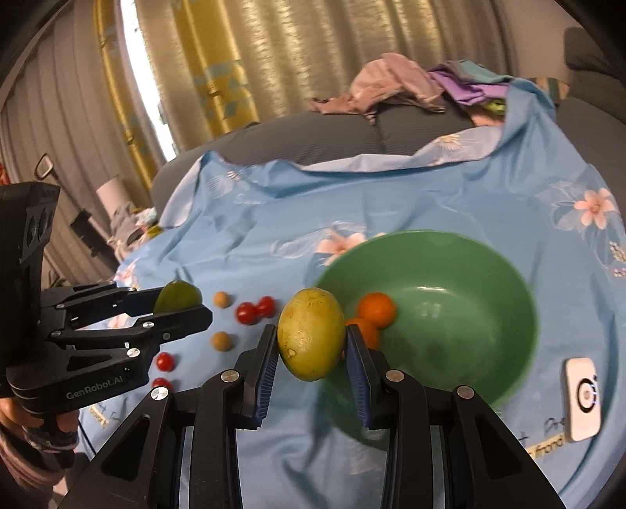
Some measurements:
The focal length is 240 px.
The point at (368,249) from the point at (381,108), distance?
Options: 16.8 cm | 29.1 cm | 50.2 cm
50.2 cm

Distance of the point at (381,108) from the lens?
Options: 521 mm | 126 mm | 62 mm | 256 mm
521 mm

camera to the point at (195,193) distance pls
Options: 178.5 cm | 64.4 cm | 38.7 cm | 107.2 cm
64.4 cm

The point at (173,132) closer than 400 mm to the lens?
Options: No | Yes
No

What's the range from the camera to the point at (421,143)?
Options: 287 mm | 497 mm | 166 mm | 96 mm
497 mm

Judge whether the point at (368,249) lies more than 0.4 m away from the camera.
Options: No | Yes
No

